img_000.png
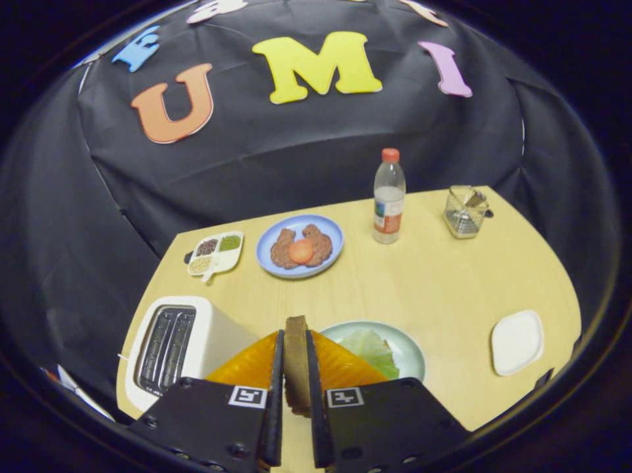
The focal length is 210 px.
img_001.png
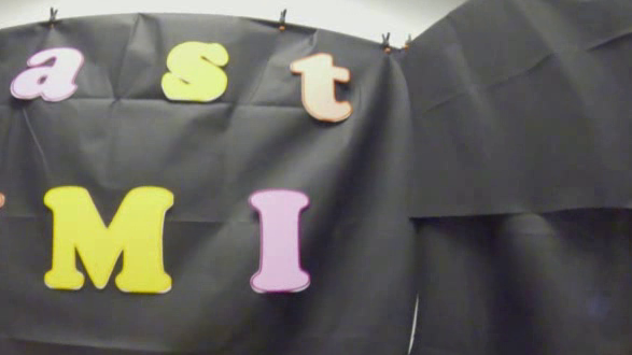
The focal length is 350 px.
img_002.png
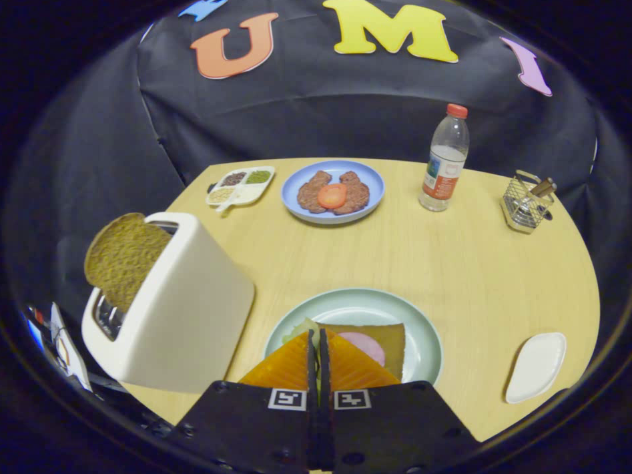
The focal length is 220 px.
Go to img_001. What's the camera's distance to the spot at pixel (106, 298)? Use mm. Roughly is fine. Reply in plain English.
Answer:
I'd estimate 701 mm.
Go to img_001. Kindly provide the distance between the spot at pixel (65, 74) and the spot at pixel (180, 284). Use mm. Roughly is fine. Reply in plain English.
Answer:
~809 mm
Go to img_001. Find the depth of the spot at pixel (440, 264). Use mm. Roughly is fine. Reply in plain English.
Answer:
The camera is 910 mm from the spot at pixel (440, 264).
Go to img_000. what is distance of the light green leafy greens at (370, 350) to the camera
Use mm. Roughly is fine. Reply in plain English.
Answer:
Its depth is about 260 mm.
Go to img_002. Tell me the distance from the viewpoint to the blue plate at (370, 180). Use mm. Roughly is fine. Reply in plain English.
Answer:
I'd estimate 427 mm.
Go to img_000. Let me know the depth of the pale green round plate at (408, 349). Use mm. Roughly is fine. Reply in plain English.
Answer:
The pale green round plate at (408, 349) sits about 255 mm away.
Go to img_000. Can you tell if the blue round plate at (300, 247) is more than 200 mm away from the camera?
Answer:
Yes
